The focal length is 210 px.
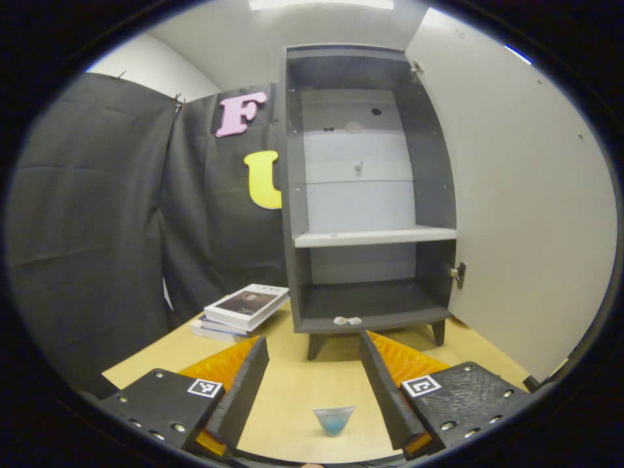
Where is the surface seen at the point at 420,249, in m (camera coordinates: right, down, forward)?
(0.354, 0.058, 0.607)

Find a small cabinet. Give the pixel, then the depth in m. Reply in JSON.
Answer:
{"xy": [368, 195], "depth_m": 0.689}

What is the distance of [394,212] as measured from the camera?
0.684 m

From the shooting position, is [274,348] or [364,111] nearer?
[274,348]

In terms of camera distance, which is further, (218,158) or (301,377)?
(218,158)

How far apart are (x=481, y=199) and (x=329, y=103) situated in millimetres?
689

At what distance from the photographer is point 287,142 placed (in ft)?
1.284

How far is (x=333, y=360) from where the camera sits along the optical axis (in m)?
0.449

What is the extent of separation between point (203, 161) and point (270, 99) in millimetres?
566

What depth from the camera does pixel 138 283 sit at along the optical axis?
709mm

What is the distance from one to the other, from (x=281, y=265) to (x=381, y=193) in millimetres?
595

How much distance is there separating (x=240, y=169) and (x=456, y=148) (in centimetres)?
93.2

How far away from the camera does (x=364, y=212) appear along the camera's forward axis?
696mm

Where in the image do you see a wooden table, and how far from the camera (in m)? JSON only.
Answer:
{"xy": [299, 389], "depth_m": 0.337}

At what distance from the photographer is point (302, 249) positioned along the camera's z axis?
1.690 feet

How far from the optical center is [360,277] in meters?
0.690

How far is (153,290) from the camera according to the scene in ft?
2.591

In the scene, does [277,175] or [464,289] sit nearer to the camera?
[464,289]

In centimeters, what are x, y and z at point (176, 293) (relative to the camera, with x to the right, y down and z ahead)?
(-78.5, 38.9, 97.1)
